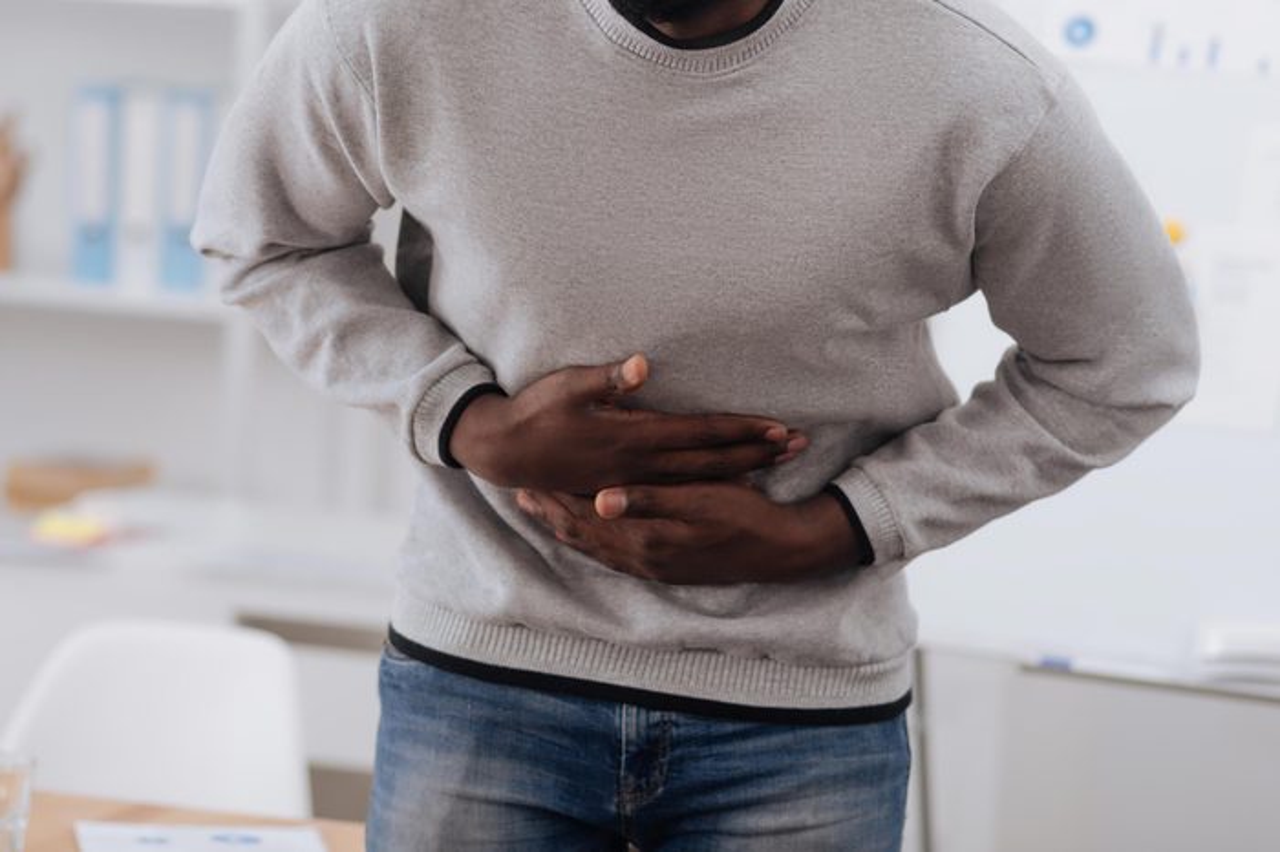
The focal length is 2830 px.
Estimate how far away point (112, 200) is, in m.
4.502
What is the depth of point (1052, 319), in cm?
229.0
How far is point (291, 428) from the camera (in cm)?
486.3
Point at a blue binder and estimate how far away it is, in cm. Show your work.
Pixel: (183, 183)
Edge pixels: (178, 289), (189, 90)
Size in the image = √((189 − 178)² + (289 − 90)²) = 199 px
Actual size ≈ 31.5 cm
Distance = focal length × actual size / size in the image = 2830 × 31.5 / 199 = 448.0 cm
